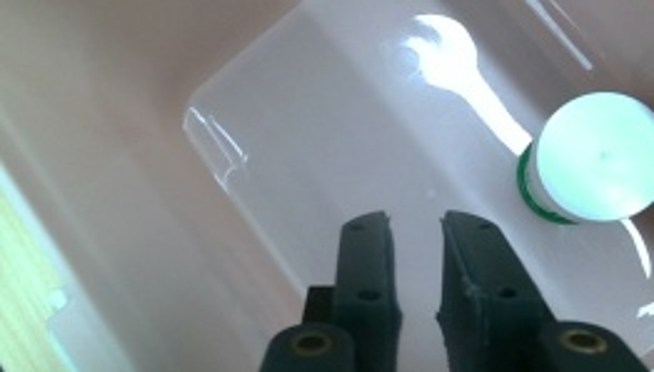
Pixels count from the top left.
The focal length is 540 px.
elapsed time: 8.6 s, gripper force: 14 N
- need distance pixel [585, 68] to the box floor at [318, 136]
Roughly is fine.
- around 11 cm
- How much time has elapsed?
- 8.6 s
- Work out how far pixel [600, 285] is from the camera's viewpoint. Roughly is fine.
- around 21 cm
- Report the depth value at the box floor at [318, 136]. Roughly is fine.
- around 24 cm
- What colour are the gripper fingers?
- Black
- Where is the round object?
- The round object is inside the clear plastic container.
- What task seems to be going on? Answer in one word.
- Picking
